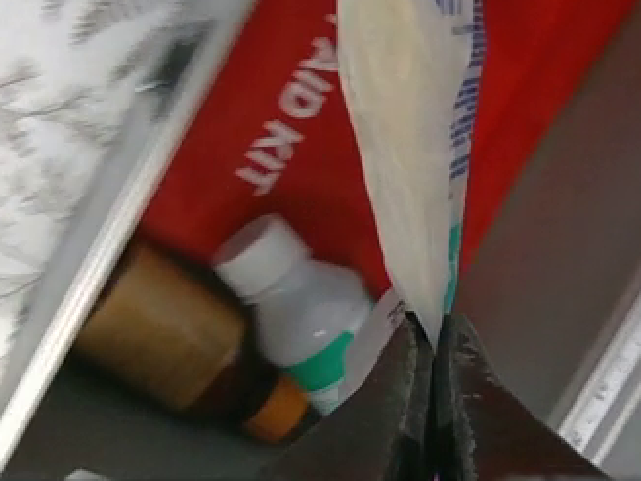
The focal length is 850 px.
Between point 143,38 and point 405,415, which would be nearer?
point 405,415

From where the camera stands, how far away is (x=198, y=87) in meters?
0.213

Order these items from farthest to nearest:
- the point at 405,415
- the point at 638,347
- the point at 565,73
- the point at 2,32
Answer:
1. the point at 565,73
2. the point at 2,32
3. the point at 638,347
4. the point at 405,415

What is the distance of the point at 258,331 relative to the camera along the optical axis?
319 millimetres

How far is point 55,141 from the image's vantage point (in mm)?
325

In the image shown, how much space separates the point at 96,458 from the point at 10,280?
0.313 feet

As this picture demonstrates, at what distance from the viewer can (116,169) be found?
331mm

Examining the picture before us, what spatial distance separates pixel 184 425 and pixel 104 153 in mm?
106

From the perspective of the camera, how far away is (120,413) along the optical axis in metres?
0.306

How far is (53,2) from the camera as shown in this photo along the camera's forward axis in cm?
31.1

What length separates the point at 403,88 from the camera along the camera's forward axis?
12.0 cm

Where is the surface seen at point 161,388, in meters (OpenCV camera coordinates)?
(-0.055, 0.052, 0.311)

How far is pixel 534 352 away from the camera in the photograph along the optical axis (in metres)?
0.296

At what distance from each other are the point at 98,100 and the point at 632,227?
198 millimetres

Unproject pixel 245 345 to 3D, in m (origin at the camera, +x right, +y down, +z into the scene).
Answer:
(-0.026, 0.038, 0.317)

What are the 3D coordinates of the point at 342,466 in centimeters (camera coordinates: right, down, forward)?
(0.2, 2.1, 8.1)

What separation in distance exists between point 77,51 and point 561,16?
182 mm

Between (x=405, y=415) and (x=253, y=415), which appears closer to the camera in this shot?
(x=405, y=415)

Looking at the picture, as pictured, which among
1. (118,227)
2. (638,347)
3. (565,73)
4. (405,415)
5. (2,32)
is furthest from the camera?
(565,73)

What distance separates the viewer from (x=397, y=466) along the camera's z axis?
82 millimetres

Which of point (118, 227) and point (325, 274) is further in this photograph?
point (325, 274)

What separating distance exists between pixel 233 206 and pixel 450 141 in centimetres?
20.5

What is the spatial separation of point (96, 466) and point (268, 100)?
13.5 centimetres
